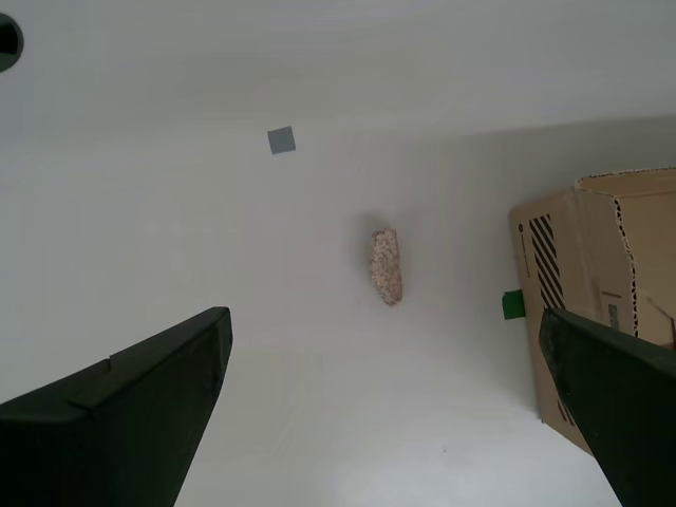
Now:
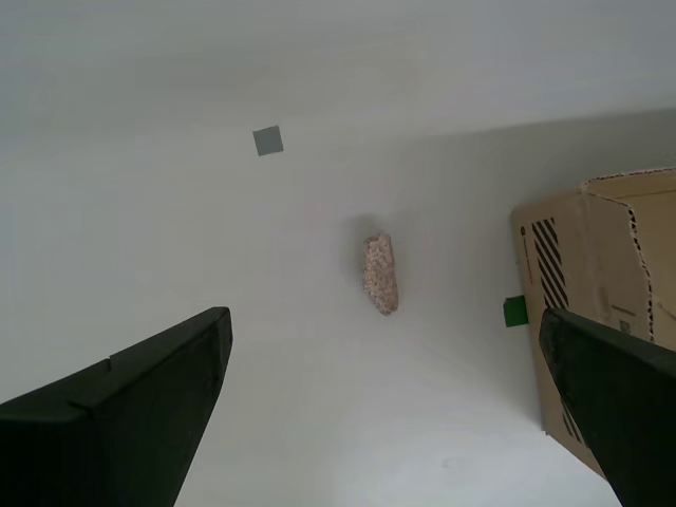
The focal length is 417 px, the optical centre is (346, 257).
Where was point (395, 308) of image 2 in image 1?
[400, 299]
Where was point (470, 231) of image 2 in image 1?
[471, 228]
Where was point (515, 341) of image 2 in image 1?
[513, 334]
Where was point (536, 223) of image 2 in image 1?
[533, 220]
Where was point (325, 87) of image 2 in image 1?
[336, 91]
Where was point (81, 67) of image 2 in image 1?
[107, 69]
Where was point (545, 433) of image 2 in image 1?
[541, 421]
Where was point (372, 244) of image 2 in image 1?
[379, 237]
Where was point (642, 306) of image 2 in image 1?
[627, 288]
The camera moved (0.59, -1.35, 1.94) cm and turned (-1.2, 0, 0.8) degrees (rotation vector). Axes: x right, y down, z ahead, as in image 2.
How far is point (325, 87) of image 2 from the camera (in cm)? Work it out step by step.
Same point in image 1: (336, 91)
Lens distortion: small
Corrected for the turn = (336, 91) rotated by (1.2, 0, -0.8) degrees = (334, 81)
Parallax in x = 334 - 325 = 9 px, too small to triangulate
Depth ≈ 36.4 cm
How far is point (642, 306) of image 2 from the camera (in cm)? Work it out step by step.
Same point in image 1: (627, 288)
Lens distortion: small
Corrected for the turn = (627, 288) rotated by (1.2, 0, -0.8) degrees = (627, 275)
Parallax in y = 275 - 306 = -31 px
Pixels from centre = 275 - 257 = 18 px
Depth = (focal length * move down - pixels from centre * move ahead) / parallax = (417 * (-1.35) - 18 * 1.94) / (-31) = (-562.95 - 34.92) / (-31) = -597.87 / (-31) = 19.3 cm
